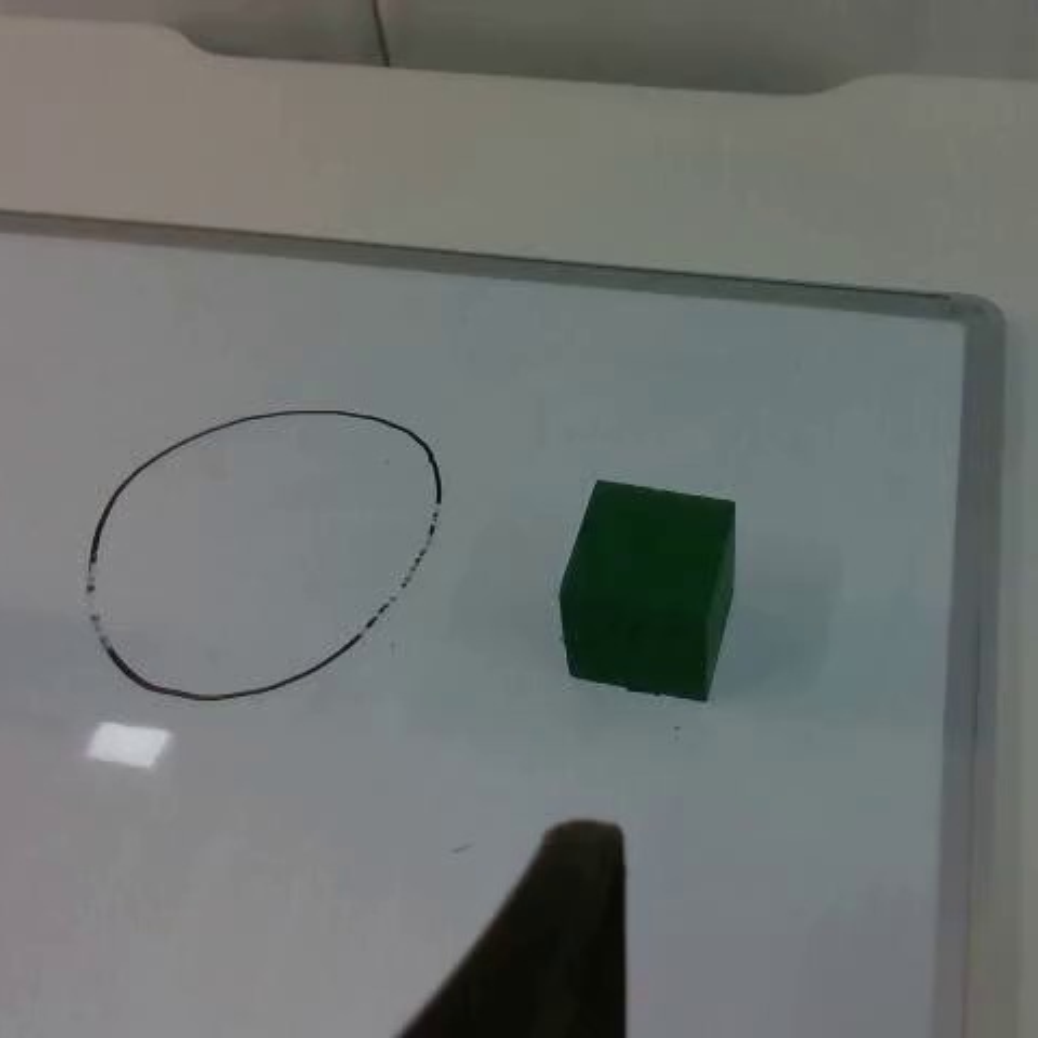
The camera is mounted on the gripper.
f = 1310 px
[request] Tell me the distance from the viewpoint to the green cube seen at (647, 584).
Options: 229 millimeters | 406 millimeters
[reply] 406 millimeters
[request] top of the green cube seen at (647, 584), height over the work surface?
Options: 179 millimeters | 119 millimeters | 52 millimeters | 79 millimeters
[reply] 52 millimeters
